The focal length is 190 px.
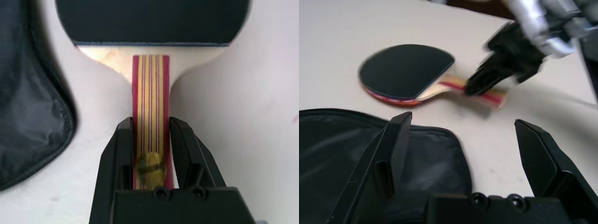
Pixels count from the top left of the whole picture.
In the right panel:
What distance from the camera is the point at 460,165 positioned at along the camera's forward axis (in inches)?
9.37

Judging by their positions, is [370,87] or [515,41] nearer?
[515,41]

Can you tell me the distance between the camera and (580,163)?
0.866 ft

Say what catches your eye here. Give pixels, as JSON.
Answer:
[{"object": "paddle", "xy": [404, 70]}, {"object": "black fabric", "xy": [354, 153]}]

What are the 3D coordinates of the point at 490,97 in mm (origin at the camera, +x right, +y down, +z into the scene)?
(62, -23, 270)

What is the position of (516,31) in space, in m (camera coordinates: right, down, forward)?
(0.077, -0.093, 0.208)

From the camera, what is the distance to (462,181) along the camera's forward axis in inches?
8.78

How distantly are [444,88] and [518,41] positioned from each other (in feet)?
0.45

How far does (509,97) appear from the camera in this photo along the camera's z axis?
0.34 metres

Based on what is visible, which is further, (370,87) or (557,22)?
(370,87)

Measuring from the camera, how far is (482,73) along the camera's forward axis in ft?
0.77

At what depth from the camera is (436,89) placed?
0.31 meters

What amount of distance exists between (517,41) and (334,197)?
0.860 feet

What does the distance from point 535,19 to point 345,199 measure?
0.22 meters

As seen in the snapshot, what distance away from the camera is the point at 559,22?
18.2 cm

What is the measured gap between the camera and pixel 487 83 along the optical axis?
9.41 inches

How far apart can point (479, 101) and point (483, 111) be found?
0.04 metres
